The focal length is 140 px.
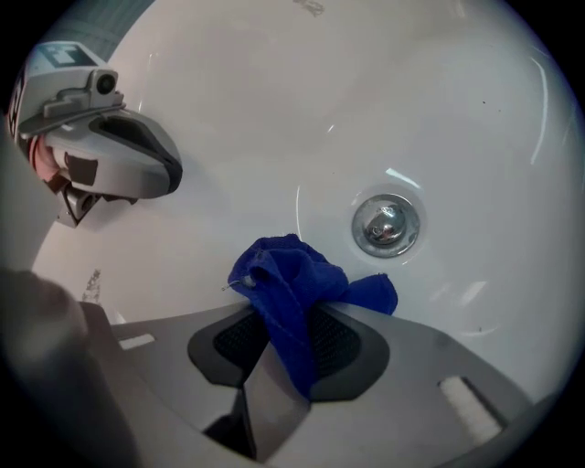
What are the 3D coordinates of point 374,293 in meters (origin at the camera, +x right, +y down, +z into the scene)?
(0.069, 0.054, 0.102)

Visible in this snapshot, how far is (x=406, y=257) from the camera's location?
0.355 ft

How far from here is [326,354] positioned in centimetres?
7.5

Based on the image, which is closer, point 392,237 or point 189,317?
point 189,317

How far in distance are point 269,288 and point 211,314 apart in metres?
0.042

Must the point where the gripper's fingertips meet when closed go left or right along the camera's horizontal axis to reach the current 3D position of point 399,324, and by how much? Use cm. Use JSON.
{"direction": "right", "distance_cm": 6.2}

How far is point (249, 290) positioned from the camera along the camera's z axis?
0.305 feet

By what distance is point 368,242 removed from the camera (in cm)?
13.8

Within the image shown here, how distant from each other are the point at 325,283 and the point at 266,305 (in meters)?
0.045

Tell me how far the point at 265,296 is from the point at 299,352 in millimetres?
51

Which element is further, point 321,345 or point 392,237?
point 392,237

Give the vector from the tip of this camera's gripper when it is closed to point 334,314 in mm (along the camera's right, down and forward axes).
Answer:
(31, -3, -33)

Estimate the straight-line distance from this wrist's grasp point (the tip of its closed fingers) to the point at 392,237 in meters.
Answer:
0.118

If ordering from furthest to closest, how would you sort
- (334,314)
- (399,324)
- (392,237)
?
(392,237) > (334,314) > (399,324)

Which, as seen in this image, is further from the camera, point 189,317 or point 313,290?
point 313,290

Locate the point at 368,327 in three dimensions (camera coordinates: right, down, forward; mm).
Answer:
(37, 48, 56)

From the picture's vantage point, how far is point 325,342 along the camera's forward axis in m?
0.077

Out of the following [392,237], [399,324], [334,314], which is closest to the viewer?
[399,324]

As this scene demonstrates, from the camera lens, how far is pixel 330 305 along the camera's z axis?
85mm

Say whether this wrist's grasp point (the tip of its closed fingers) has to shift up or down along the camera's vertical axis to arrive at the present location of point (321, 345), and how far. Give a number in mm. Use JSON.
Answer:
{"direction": "down", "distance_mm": 29}

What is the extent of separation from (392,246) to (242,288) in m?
0.142

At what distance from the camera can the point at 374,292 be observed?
103 mm

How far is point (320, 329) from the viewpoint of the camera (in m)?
0.082

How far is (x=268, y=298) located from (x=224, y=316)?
32 millimetres

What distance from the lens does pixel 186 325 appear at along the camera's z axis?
5.3 centimetres

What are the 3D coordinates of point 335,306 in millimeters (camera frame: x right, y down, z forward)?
(28, 51, 84)
